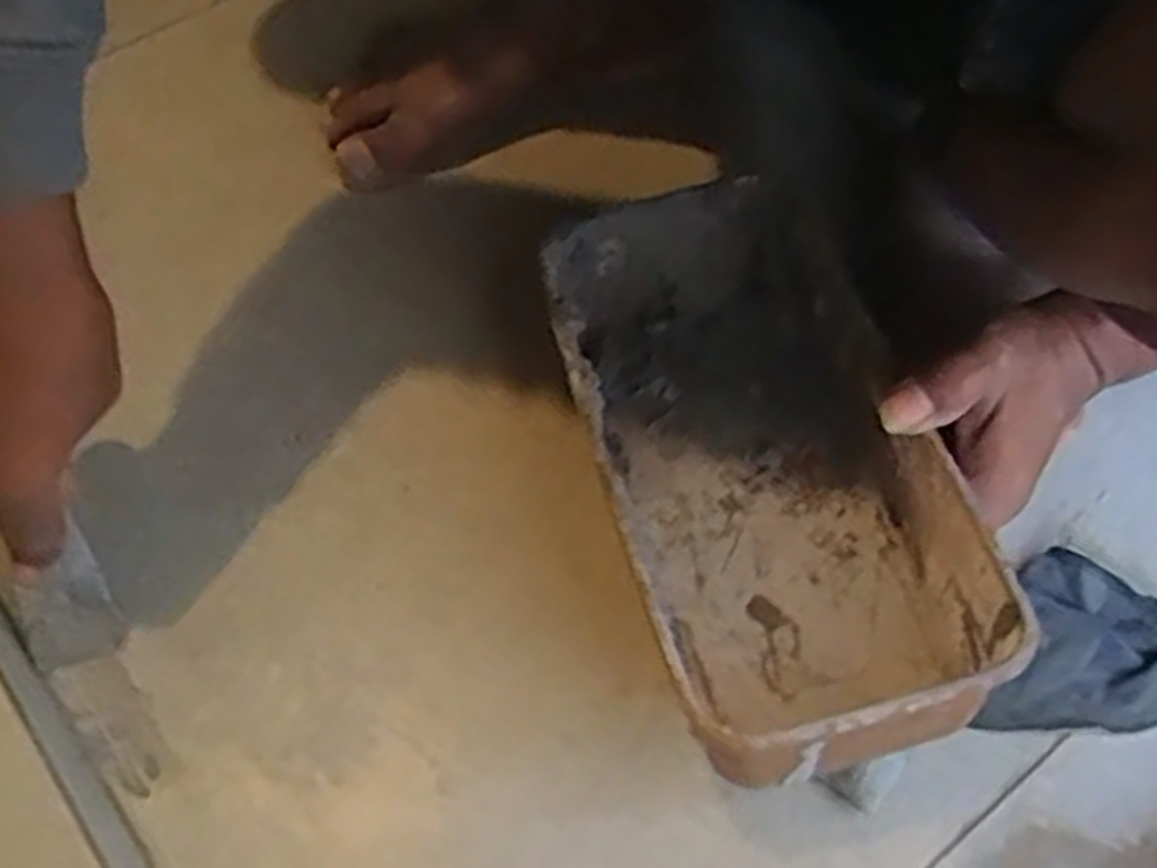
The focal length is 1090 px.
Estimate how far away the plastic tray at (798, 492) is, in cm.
44.4
